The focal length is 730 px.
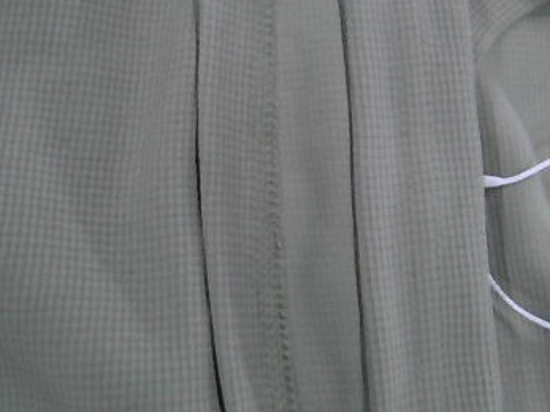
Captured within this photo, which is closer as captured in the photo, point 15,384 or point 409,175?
point 15,384

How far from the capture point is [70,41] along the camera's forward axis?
0.619ft

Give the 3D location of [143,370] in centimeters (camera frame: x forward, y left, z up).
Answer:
(17.7, 3.2, -4.0)

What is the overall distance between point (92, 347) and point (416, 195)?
0.093 metres

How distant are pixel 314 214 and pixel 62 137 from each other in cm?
6.8

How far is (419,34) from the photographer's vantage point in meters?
0.206

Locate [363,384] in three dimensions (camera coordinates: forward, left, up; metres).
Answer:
(0.189, -0.023, -0.046)

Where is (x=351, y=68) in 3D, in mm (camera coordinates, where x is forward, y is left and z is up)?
(201, -21, 37)

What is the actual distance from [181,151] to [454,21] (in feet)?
0.281

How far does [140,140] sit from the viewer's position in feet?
0.616

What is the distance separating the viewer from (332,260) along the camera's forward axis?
191mm

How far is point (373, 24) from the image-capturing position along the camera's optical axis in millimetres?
204

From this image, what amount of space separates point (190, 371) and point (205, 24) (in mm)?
90

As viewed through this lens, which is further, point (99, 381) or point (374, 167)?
point (374, 167)

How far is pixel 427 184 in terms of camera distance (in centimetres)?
19.9

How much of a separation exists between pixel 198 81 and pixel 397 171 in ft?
0.190

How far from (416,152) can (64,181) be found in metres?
0.093

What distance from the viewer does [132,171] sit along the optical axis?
0.610ft

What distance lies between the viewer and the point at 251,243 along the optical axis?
0.189 metres

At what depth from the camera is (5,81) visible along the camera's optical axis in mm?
184

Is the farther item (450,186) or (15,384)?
(450,186)
